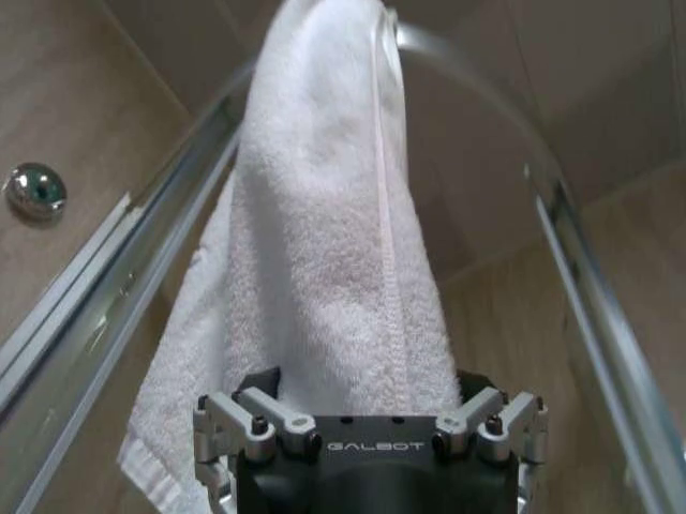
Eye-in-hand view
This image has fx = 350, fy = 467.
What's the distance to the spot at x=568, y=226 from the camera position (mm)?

Roughly 606 mm from the viewpoint.

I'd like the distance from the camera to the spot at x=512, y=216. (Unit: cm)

That's 109.2 cm.

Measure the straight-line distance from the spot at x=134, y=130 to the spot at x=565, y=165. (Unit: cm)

I get 122.8 cm.

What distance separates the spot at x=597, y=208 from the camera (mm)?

1055 mm from the camera.

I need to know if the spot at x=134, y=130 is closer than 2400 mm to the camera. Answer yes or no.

Yes

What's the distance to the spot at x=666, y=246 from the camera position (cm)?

About 89.8 cm from the camera.

